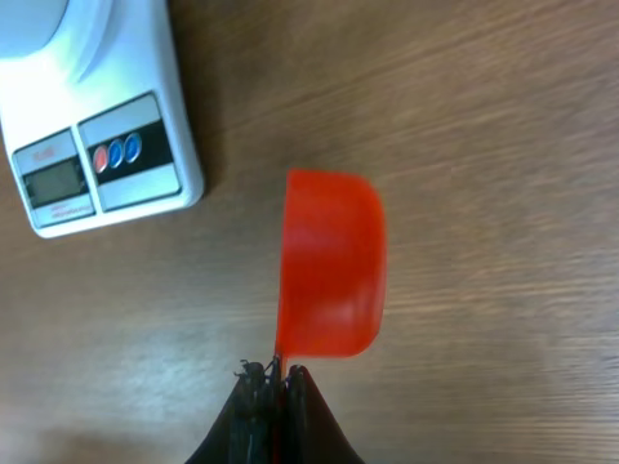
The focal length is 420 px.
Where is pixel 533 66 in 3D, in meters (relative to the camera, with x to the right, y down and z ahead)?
(0.084, -0.062, 0.162)

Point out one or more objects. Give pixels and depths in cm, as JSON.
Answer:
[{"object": "scale", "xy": [94, 160], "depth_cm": 24.4}]

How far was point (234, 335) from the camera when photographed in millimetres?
239

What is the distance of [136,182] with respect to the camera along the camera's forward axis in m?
0.235

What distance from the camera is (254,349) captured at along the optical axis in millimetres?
233

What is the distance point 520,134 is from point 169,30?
179 millimetres

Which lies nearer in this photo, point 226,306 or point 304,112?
point 304,112

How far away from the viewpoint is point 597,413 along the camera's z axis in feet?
0.548

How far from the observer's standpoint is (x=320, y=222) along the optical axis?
0.110 m

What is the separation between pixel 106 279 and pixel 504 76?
262 millimetres

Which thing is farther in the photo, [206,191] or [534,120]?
[206,191]

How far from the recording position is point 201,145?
0.232m

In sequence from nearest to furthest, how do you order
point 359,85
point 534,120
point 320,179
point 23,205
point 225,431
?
point 225,431
point 320,179
point 534,120
point 359,85
point 23,205

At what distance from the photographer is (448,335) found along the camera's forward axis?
7.38 inches

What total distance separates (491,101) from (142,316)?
0.767 ft

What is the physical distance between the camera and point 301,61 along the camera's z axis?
0.201 m

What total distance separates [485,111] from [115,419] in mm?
308

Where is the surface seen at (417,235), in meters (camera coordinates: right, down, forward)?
(0.047, 0.001, 0.188)
